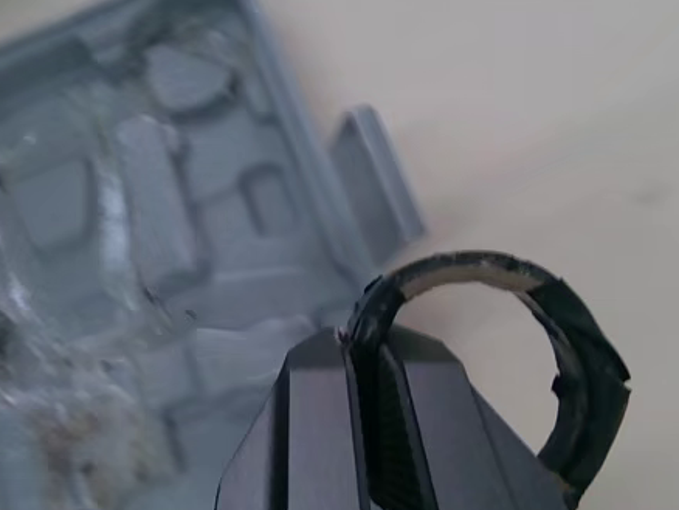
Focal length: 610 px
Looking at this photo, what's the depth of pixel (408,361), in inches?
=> 3.1
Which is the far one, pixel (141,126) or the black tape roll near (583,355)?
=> pixel (141,126)
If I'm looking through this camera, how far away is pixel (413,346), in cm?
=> 8.3
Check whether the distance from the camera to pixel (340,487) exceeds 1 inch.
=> Yes
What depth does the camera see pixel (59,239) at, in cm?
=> 19.4
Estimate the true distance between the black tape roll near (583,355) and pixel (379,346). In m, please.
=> 0.028
